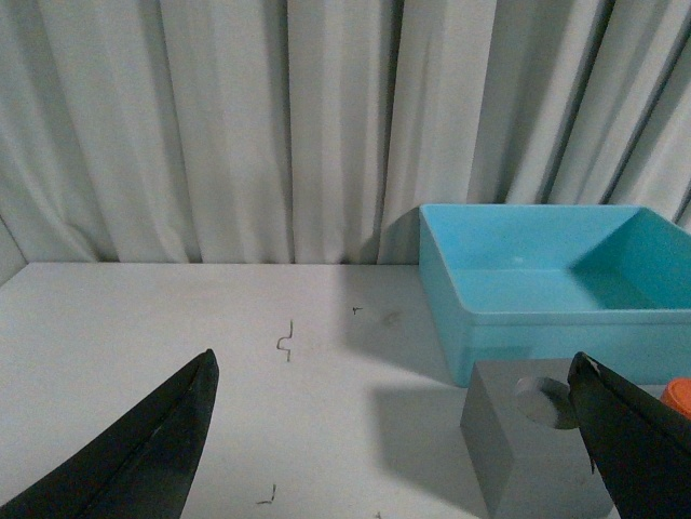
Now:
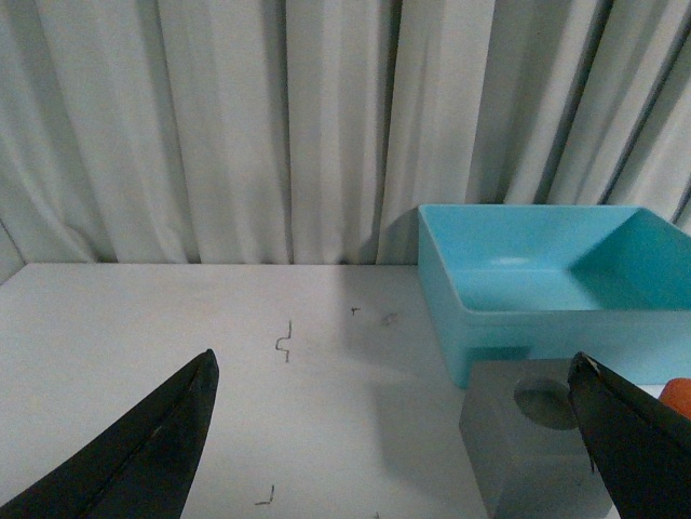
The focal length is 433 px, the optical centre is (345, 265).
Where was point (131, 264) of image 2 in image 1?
[132, 263]
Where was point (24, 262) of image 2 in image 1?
[26, 261]
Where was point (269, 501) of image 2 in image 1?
[270, 500]
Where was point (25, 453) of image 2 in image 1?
[26, 452]
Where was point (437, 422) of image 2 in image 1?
[438, 421]
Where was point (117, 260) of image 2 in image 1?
[118, 259]
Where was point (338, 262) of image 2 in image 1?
[339, 261]
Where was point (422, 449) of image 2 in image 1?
[423, 448]
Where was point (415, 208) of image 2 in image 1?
[416, 207]
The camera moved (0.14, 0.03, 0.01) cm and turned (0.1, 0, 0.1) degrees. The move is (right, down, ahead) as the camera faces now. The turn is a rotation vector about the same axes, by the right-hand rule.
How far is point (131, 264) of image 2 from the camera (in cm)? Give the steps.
Same point in image 1: (132, 263)
Lens distortion: small
With the camera's turn undone = (132, 263) rotated by (-0.1, 0, -0.1) degrees = (132, 264)
Shift in x = 132 - 131 = 1 px, too small to triangulate
Depth by eye ≈ 63.5 cm
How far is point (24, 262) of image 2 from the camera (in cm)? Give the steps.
Same point in image 1: (26, 261)
Lens distortion: small
With the camera's turn undone = (26, 261) rotated by (-0.1, 0, -0.1) degrees = (26, 262)
Shift in x = 26 - 24 = 2 px, too small to triangulate
Depth by eye ≈ 63.0 cm
